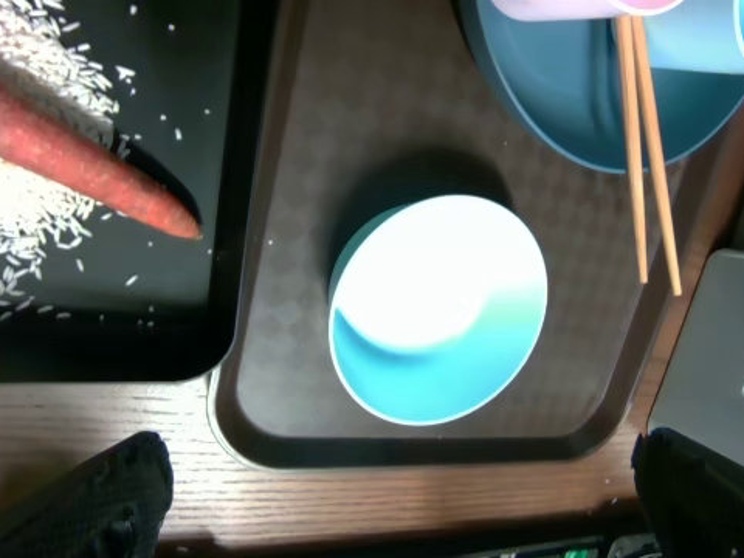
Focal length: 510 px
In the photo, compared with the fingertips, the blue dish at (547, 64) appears higher.
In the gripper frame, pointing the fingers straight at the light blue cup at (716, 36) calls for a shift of 145 mm right and 72 mm up.
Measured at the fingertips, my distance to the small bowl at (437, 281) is 201 mm.
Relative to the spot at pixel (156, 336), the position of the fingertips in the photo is lower.
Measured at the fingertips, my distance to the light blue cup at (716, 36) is 243 mm.
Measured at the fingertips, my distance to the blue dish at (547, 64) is 256 mm.
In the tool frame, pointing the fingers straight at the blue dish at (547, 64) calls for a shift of 84 mm right and 57 mm up.
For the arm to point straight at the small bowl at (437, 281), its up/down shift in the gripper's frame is 57 mm down.
